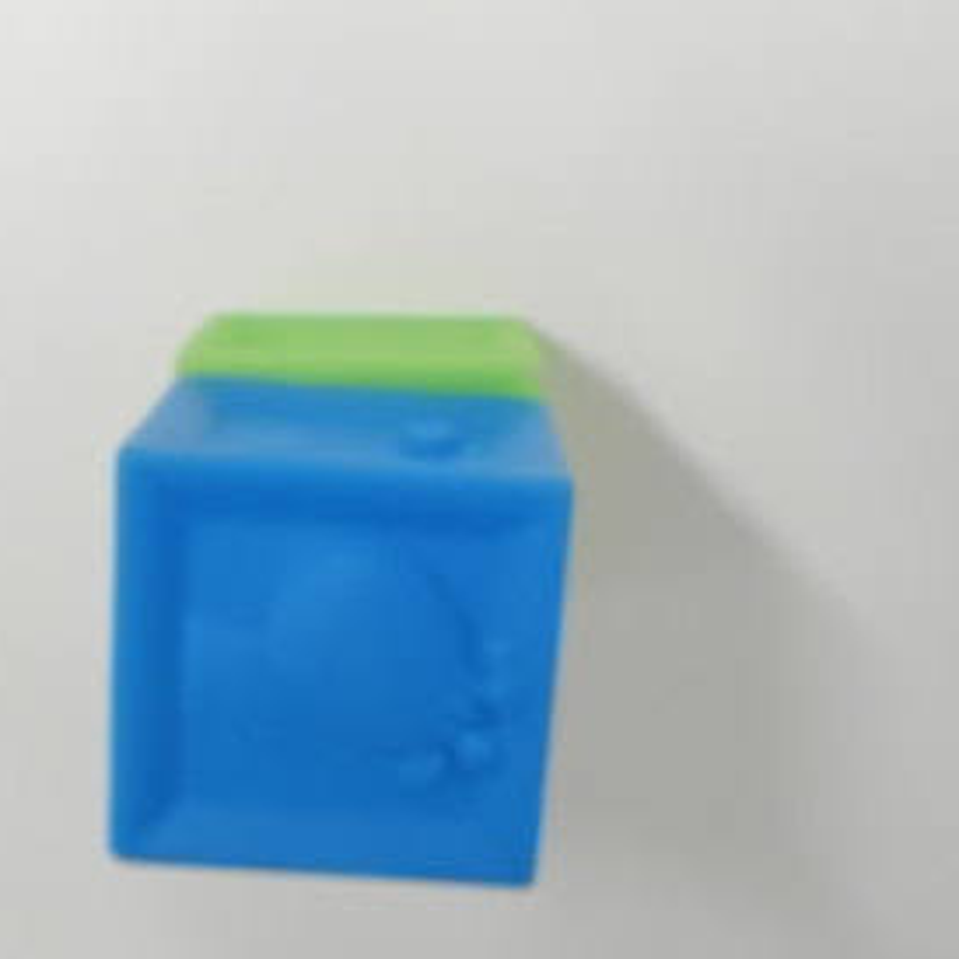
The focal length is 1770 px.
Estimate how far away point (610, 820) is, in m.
0.33
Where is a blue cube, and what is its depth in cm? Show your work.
Location: (337, 558)
Opposite edges: (117, 614), (558, 642)
Apparent size = √((558 − 117)² + (642 − 614)²) = 442 px
Actual size ≈ 5.3 cm
Distance = focal length × actual size ÷ apparent size = 1770 × 5.3 ÷ 442 = 21.2 cm
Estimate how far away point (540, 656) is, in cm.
21.3
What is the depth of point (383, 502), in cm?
20.9
